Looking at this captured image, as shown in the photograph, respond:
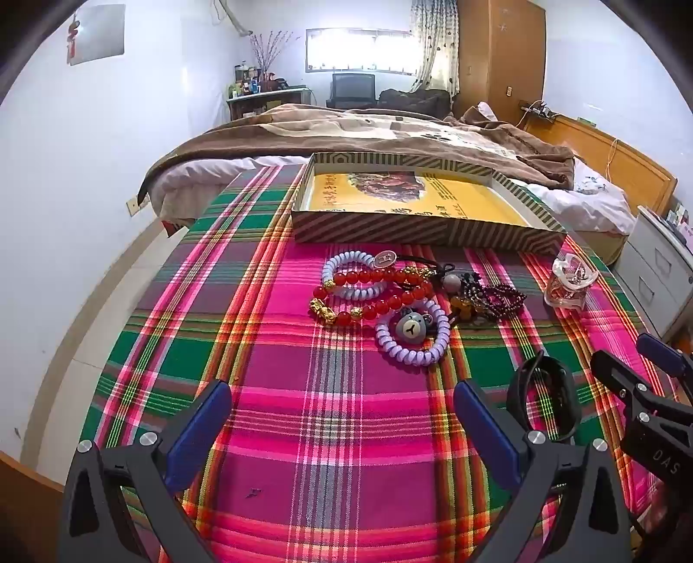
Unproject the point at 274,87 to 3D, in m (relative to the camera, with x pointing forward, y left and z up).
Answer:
(1.932, 0.687, 2.139)

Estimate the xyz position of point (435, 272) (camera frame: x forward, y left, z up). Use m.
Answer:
(0.213, -0.077, 0.026)

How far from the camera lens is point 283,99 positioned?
6.404 feet

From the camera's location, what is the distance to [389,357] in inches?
6.51

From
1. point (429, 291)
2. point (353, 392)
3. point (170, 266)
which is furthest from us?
point (170, 266)

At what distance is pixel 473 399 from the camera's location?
0.090 m

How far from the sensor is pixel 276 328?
0.180 m

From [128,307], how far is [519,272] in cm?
132.3

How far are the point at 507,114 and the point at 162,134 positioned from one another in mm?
2519

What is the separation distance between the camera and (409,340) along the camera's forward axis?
17.0 centimetres

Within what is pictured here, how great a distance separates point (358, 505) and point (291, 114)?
1.279m

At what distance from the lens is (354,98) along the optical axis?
2.071 meters

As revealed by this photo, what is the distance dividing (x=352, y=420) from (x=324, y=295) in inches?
3.69

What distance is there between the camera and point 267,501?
102 mm

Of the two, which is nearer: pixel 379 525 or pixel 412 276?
pixel 379 525

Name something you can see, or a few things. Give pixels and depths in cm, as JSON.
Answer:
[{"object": "woven plaid cloth", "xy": [329, 411], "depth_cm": 13.9}]

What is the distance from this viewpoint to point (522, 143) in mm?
1091

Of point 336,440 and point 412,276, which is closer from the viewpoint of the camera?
point 336,440
